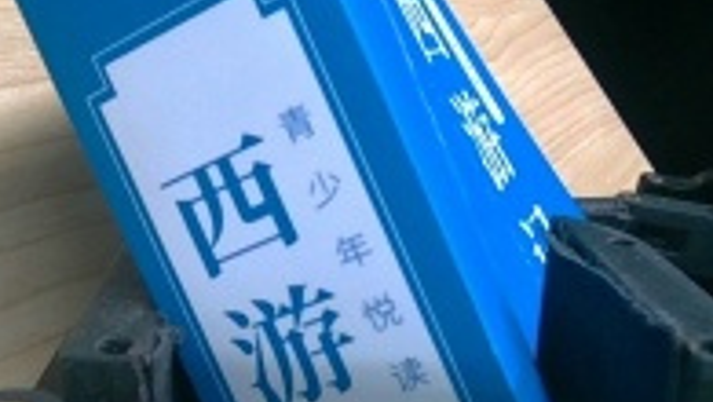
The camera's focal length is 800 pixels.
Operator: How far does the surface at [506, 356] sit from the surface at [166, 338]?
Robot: ~34 millimeters
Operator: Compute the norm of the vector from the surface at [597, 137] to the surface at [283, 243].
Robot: ~395 millimeters
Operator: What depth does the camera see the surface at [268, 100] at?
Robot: ~76 millimeters
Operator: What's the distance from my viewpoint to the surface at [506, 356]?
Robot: ~79 millimeters
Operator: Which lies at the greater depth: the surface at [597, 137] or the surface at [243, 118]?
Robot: the surface at [597, 137]
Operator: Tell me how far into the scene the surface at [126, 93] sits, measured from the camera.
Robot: ~78 millimeters
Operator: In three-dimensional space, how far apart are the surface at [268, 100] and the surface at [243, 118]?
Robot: ~3 millimeters
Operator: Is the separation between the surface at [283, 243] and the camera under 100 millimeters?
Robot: yes
